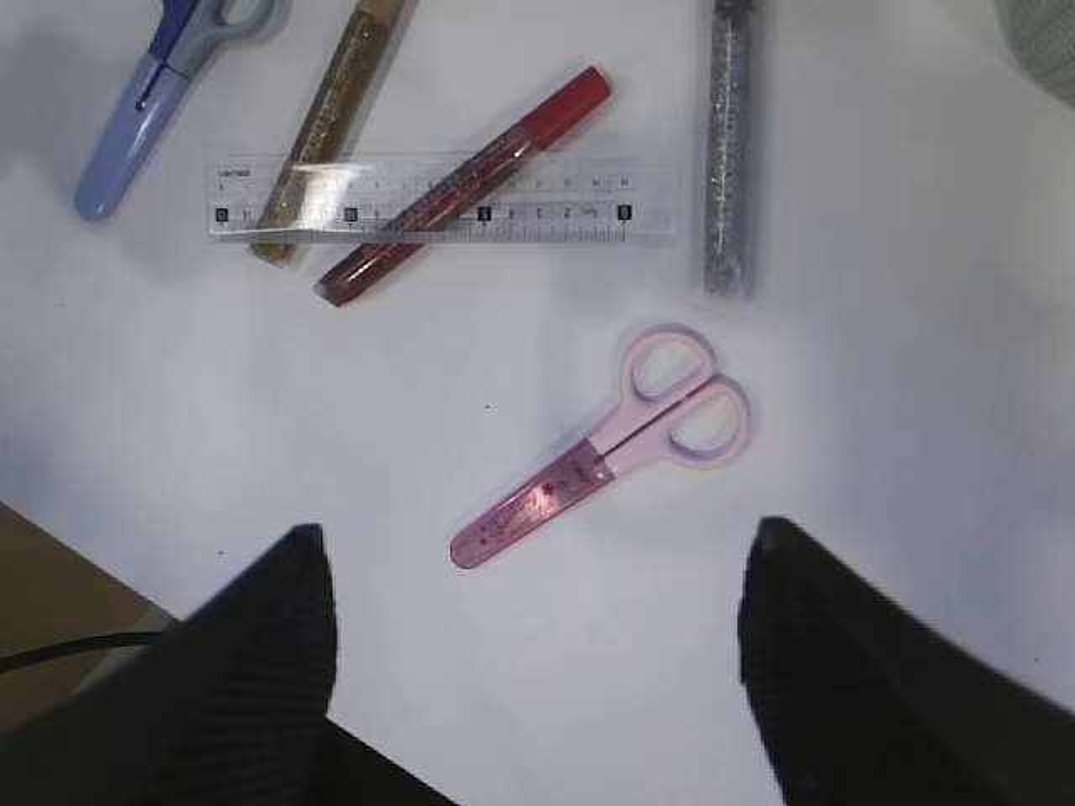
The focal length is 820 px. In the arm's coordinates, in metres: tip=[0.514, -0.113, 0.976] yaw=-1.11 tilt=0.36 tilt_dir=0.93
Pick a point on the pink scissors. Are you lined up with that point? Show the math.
Pink scissors: at (635, 435)
Spot straight below the gripper: (608, 387)
Error right in the image: about 0.011 m
Error up in the image: about -0.017 m
Image right, in the arm's axes = (cos(yaw), sin(yaw)) = (cos(-1.11), sin(-1.11)) = (0.445, -0.896)
Image up, in the arm's axes = (-sin(yaw), cos(yaw)) = (0.896, 0.445)
Move = error right * image right + error up * image up = 0.011 * (0.445, -0.896) + (-0.017) * (0.896, 0.445) = (-0.010, -0.017) m
New position = tip + move = (0.514, -0.113) + (-0.010, -0.017) = (0.504, -0.130) m
Length of the move = sqrt((-0.010)^2 + (-0.017)^2) = 0.01972 m
Lined up (within 0.02 m)? 0.01972 < 0.02, so yes
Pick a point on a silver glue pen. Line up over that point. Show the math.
Silver glue pen: at (729, 277)
Spot straight below the gripper: (608, 387)
Error right in the image: about 0.042 m
Error up in the image: about 0.040 m
Image right, in the arm's axes = (cos(yaw), sin(yaw)) = (cos(-1.11), sin(-1.11)) = (0.445, -0.896)
Image up, in the arm's axes = (-sin(yaw), cos(yaw)) = (0.896, 0.445)
Move = error right * image right + error up * image up = 0.042 * (0.445, -0.896) + 0.040 * (0.896, 0.445) = (0.055, -0.020) m
New position = tip + move = (0.514, -0.113) + (0.055, -0.020) = (0.569, -0.133) m
Length of the move = sqrt(0.055^2 + (-0.020)^2) = 0.059 m
Lined up already (within 0.02 m)? 0.059 >= 0.02, so no
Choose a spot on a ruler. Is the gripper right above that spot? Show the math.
Ruler: at (602, 200)
Spot straight below the gripper: (608, 387)
Error right in the image: about -0.002 m
Error up in the image: about 0.067 m
Image right, in the arm's axes = (cos(yaw), sin(yaw)) = (cos(-1.11), sin(-1.11)) = (0.445, -0.896)
Image up, in the arm's axes = (-sin(yaw), cos(yaw)) = (0.896, 0.445)
Move = error right * image right + error up * image up = -0.002 * (0.445, -0.896) + 0.067 * (0.896, 0.445) = (0.059, 0.032) m
New position = tip + move = (0.514, -0.113) + (0.059, 0.032) = (0.573, -0.081) m
Length of the move = sqrt(0.059^2 + 0.032^2) = 0.067 m
Lined up (within 0.02 m)? 0.067 >= 0.02, so no
